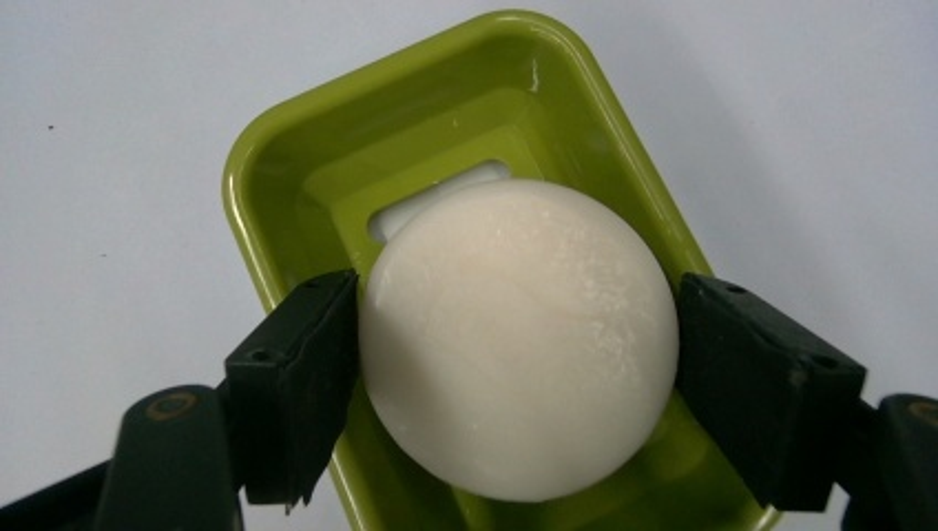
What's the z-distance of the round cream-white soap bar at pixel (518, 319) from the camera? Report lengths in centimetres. 7.5
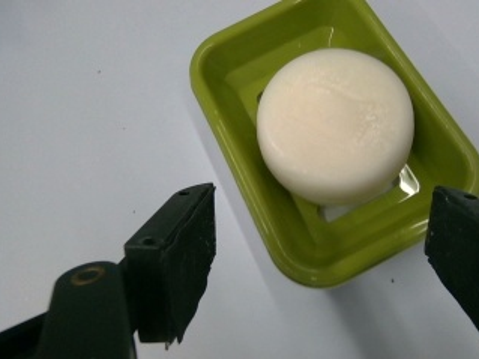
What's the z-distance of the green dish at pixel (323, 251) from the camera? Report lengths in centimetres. 14.7
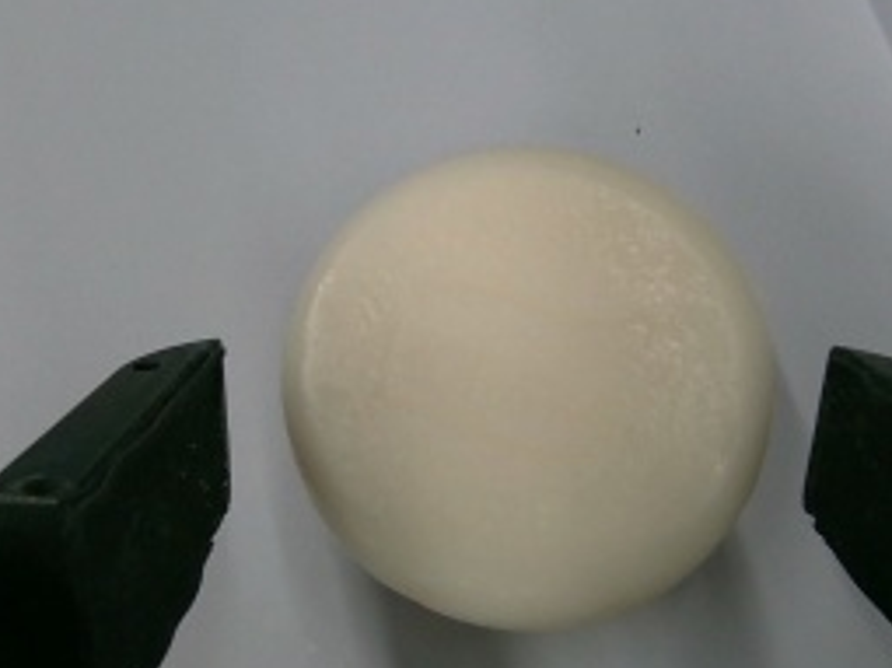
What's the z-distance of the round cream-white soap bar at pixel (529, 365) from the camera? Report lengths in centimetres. 9.2
